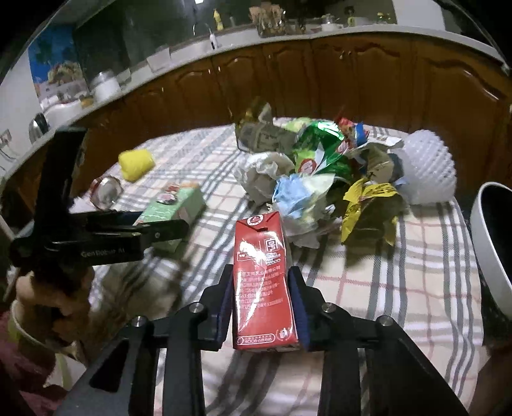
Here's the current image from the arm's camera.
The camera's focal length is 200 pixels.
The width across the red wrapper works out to 2.8 centimetres.
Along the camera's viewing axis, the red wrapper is 8.5 centimetres out.
